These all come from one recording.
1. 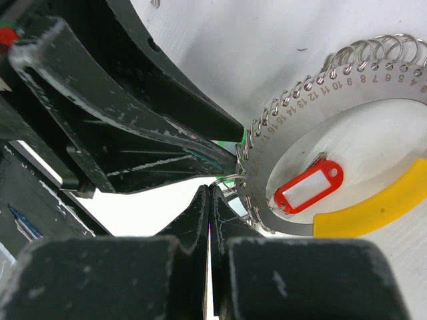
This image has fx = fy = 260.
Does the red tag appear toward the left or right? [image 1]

right

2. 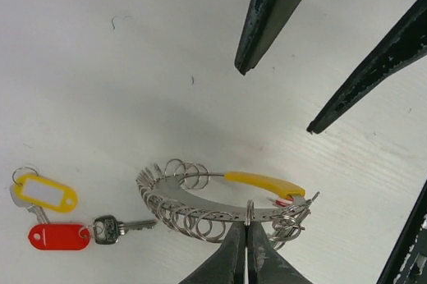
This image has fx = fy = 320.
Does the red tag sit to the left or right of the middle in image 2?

left

